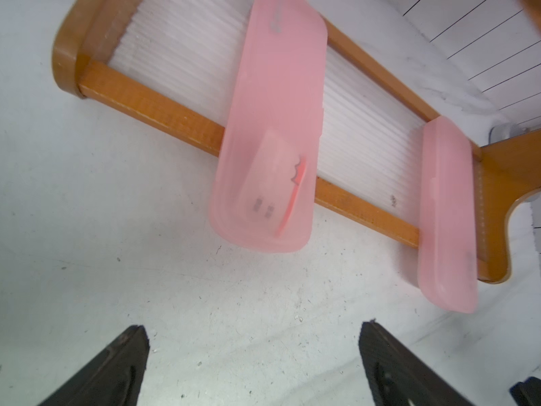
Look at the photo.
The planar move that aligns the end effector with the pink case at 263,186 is 1.2 centimetres to the right and 2.9 centimetres up.
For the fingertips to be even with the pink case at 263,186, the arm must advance 7.7 centimetres.
